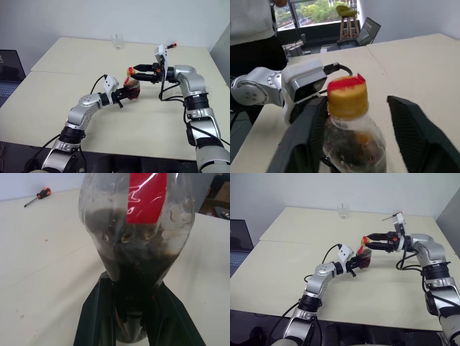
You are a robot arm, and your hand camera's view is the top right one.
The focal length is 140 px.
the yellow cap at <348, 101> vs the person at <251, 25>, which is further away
person
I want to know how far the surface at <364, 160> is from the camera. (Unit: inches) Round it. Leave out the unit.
4
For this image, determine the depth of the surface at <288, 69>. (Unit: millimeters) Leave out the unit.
153
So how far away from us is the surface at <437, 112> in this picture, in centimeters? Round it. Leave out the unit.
31
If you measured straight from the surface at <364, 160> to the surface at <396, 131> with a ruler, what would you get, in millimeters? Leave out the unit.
40
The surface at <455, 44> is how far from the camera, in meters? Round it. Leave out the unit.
0.59
